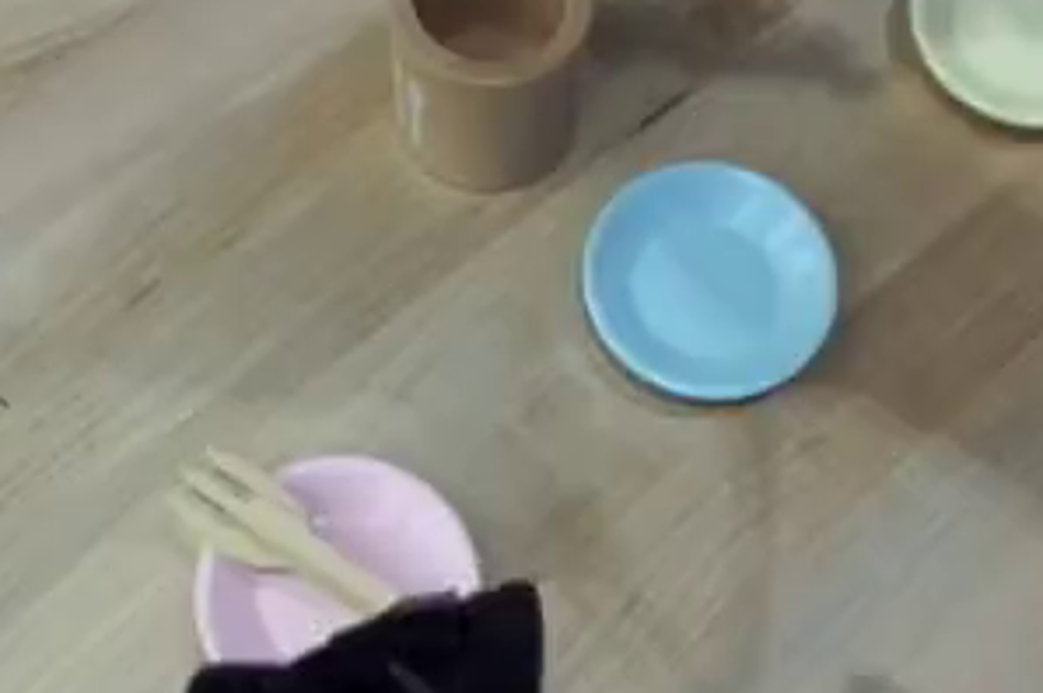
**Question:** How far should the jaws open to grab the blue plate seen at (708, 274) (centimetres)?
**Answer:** Roughly 7.7 cm

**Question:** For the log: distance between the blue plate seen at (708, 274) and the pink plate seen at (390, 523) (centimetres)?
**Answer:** Roughly 12.8 cm

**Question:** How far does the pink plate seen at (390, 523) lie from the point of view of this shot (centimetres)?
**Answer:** Roughly 36.8 cm

